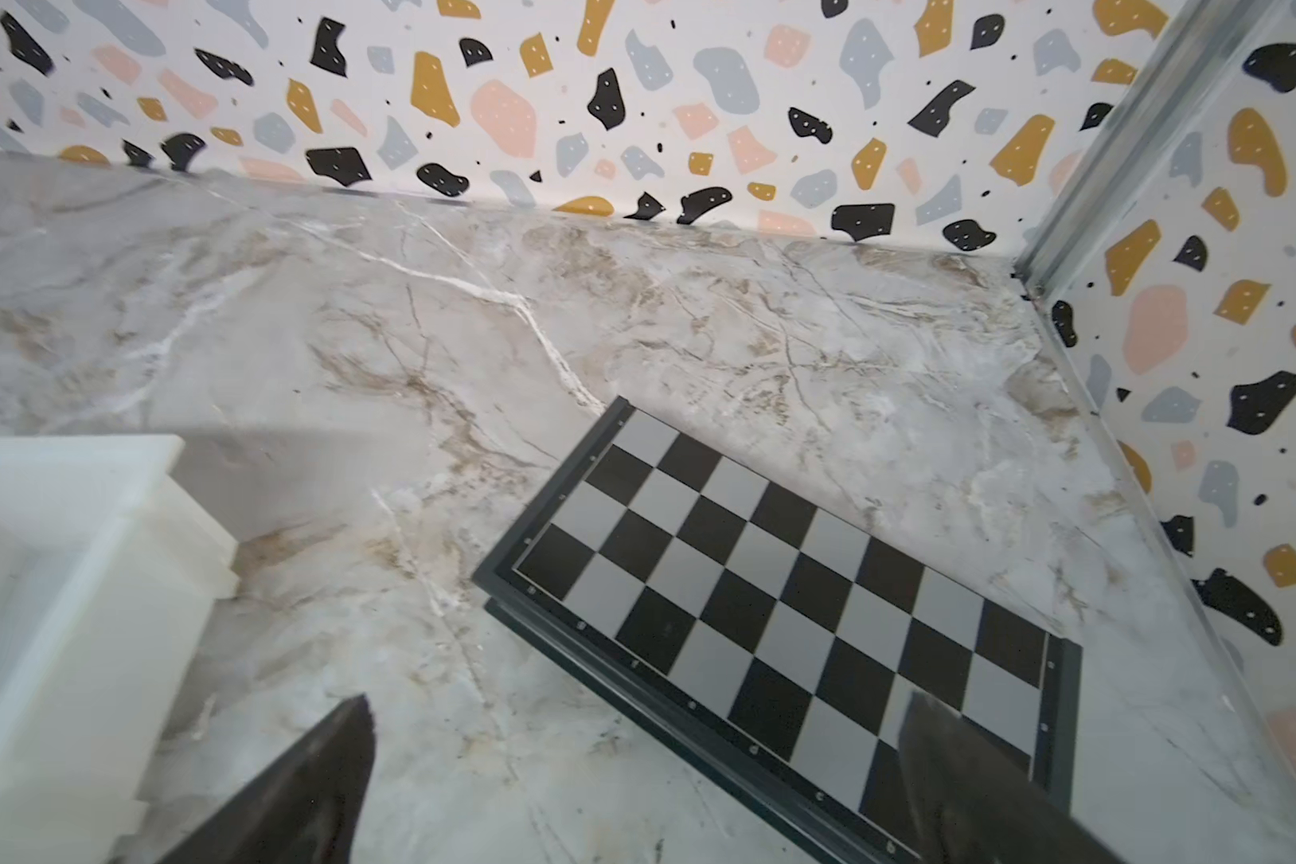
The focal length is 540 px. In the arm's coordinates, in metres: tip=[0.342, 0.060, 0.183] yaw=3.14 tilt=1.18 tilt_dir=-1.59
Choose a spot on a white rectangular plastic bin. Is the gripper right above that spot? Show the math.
White rectangular plastic bin: at (6, 568)
Going straight down, the gripper lands at: (626, 838)
Offset right in the image ≈ -0.306 m
Offset up in the image ≈ 0.095 m
Image right, in the arm's axes = (cos(yaw), sin(yaw)) = (cos(3.14), sin(3.14)) = (-1.000, 0.002)
Image up, in the arm's axes = (-sin(yaw), cos(yaw)) = (-0.002, -1.000)
Move = offset right · image right + offset up · image up = -0.306 · (-1.000, 0.002) + 0.095 · (-0.002, -1.000) = (0.306, -0.096) m
Goal = tip + move = (0.342, 0.060) + (0.306, -0.096) = (0.648, -0.036) m
Length of the move = √(0.306² + (-0.096)²) = 0.321 m
Lined up (within 0.02 m)? 0.321 ≥ 0.02, so no
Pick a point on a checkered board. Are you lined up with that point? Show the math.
Checkered board: at (723, 604)
Going straight down, the gripper lands at: (626, 838)
Offset right in the image ≈ 0.041 m
Offset up in the image ≈ 0.076 m
Image right, in the arm's axes = (cos(yaw), sin(yaw)) = (cos(3.14), sin(3.14)) = (-1.000, 0.002)
Image up, in the arm's axes = (-sin(yaw), cos(yaw)) = (-0.002, -1.000)
Move = offset right · image right + offset up · image up = 0.041 · (-1.000, 0.002) + 0.076 · (-0.002, -1.000) = (-0.041, -0.076) m
Goal = tip + move = (0.342, 0.060) + (-0.041, -0.076) = (0.301, -0.016) m
Length of the move = √((-0.041)² + (-0.076)²) = 0.086 m
Lined up (within 0.02 m)? 0.086 ≥ 0.02, so no
